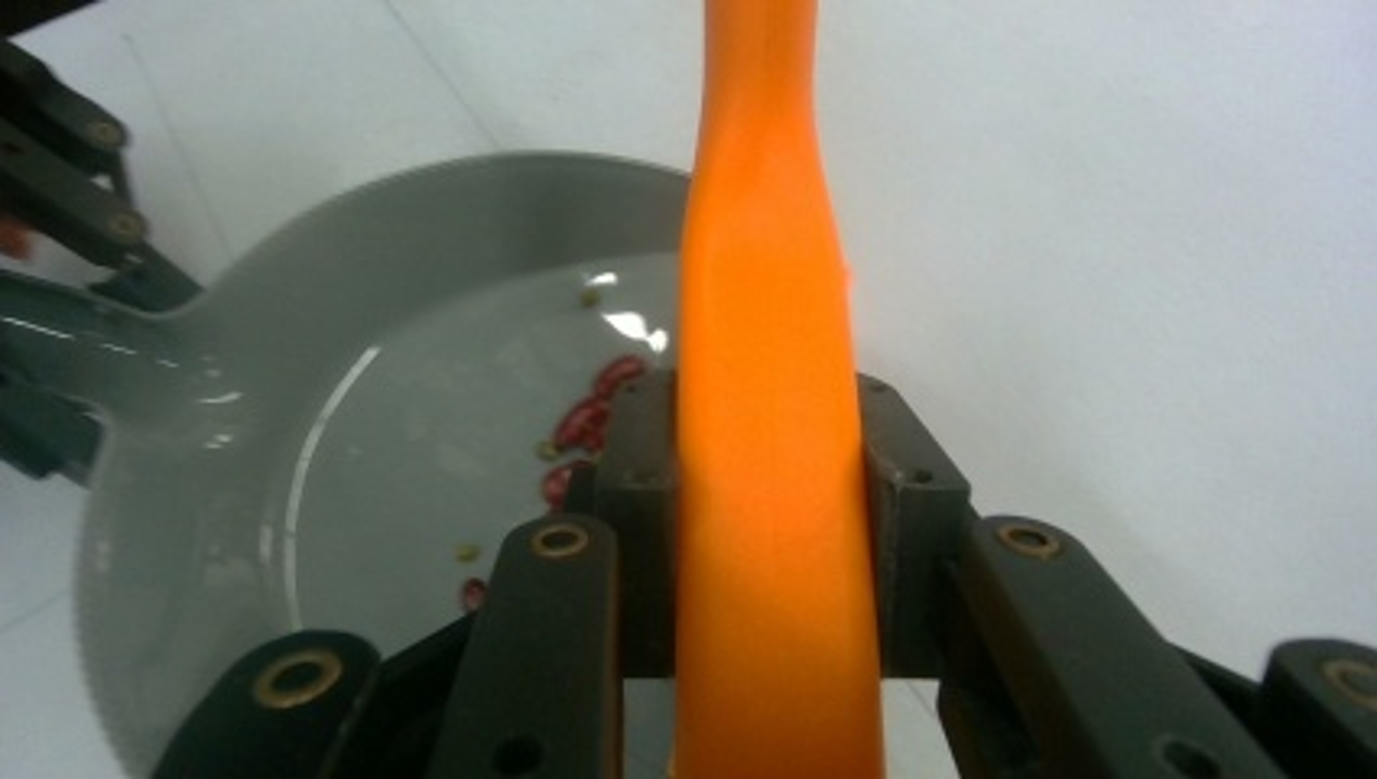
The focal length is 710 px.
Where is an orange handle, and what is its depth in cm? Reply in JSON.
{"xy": [777, 667], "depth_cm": 7.4}
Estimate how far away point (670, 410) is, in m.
0.10
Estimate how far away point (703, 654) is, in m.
0.08
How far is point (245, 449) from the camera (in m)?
0.18
